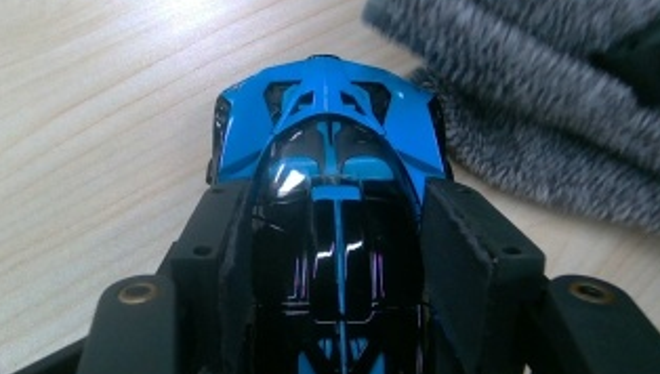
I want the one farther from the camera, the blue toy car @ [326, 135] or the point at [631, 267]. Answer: I'd go with the point at [631, 267].
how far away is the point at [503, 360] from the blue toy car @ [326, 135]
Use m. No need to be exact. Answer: About 0.06 m.
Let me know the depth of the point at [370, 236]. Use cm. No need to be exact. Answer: 9 cm or so.
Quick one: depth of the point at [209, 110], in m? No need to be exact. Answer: I'd estimate 0.16 m.
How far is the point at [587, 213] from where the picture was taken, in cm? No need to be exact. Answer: About 15 cm from the camera.
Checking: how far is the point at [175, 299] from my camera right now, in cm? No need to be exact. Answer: It's roughly 6 cm from the lens.
